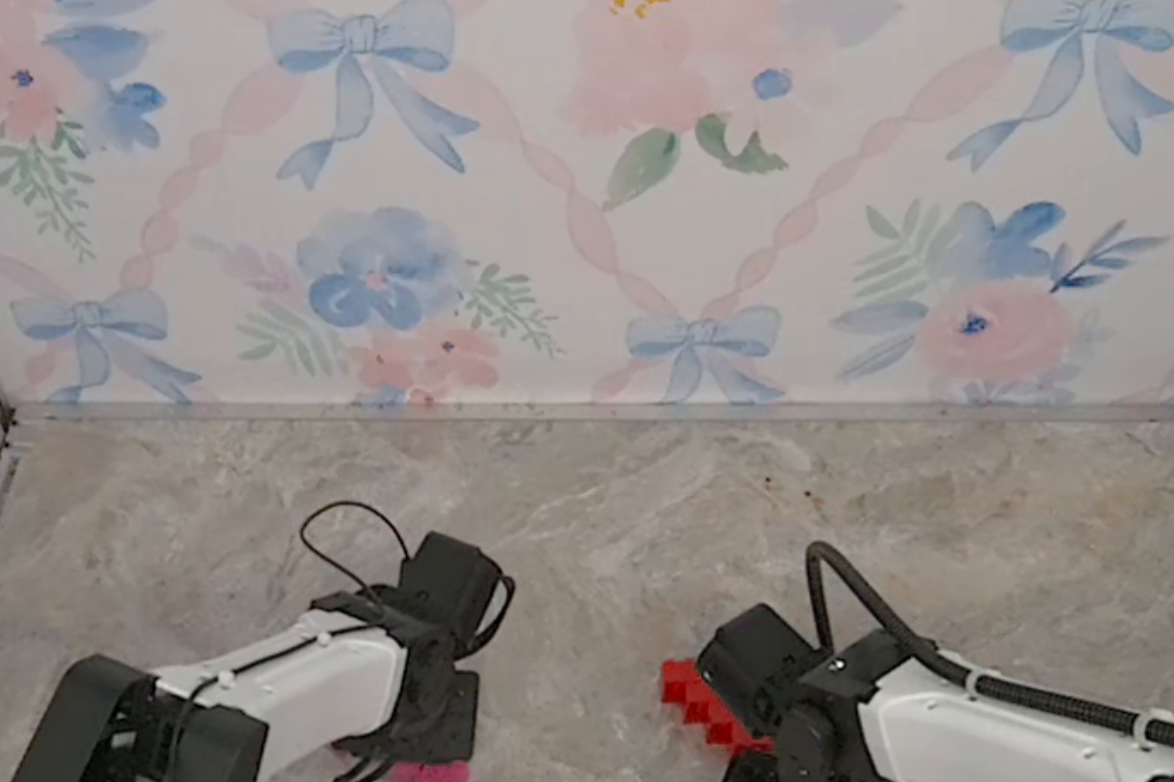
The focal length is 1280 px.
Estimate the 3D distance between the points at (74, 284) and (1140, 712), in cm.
95.4
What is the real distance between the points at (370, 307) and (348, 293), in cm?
2.5
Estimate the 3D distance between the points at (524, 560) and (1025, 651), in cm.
43.0
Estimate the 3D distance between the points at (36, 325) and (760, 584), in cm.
70.5
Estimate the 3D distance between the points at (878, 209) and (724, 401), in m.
0.244
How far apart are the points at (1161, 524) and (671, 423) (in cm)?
45.1
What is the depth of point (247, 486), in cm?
116.9
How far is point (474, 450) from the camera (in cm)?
120.9
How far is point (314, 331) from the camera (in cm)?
119.5
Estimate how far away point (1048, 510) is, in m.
1.162
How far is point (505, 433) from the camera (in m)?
1.220
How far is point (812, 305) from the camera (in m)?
1.179
